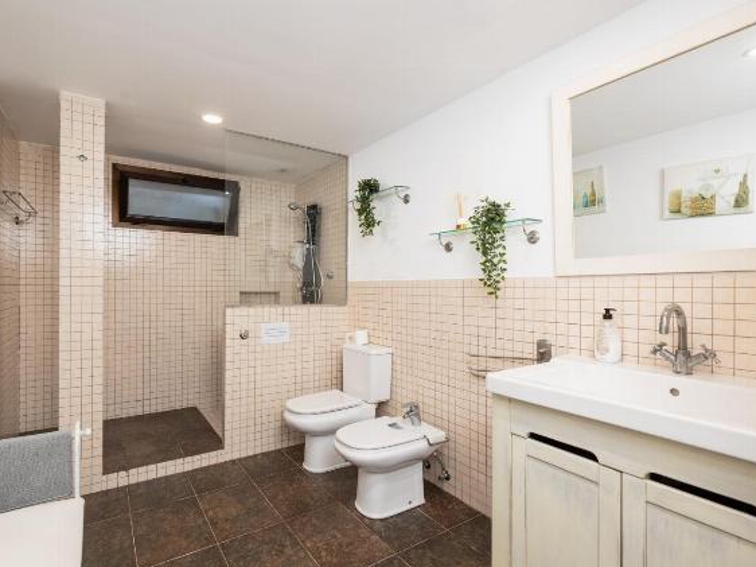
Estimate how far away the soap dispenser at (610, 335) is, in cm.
153.6
